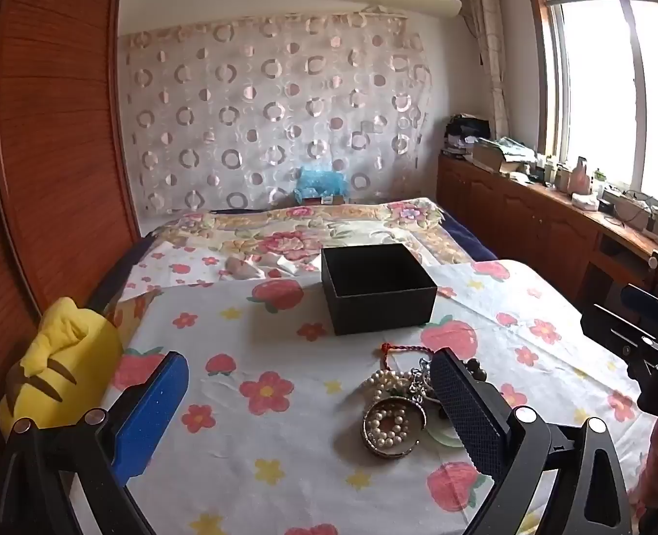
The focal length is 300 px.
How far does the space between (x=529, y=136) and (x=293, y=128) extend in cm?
171.7

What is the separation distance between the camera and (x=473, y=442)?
0.070 meters

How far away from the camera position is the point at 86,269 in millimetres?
781

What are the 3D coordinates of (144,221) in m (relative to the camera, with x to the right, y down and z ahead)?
(-1.458, -0.369, 2.031)

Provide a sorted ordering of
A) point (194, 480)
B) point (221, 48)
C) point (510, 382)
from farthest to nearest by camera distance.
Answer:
point (221, 48) → point (510, 382) → point (194, 480)

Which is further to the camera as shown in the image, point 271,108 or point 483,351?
point 271,108

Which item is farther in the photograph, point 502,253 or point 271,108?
point 271,108

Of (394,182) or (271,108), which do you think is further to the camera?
(394,182)

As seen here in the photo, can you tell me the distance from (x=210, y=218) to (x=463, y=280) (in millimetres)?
1285

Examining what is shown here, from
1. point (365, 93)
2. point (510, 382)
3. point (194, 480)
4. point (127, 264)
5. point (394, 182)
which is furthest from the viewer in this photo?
point (394, 182)

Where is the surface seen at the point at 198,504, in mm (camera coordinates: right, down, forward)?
(-100, 190, 166)

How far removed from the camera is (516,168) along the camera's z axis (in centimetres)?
154.4

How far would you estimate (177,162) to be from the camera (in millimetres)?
1892

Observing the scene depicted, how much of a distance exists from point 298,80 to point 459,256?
1600mm

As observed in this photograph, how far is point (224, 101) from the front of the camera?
5.784 ft

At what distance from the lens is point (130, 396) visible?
6.9 centimetres

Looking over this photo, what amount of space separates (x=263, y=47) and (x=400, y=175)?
140.9 centimetres

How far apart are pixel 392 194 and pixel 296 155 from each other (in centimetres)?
79.0

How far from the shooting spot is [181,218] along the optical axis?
1386mm

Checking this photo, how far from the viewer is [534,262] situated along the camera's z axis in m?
1.376

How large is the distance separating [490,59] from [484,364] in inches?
89.86

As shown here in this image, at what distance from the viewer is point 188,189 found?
200.9 centimetres

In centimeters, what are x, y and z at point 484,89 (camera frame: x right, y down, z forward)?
(127.2, -140.8, 185.3)
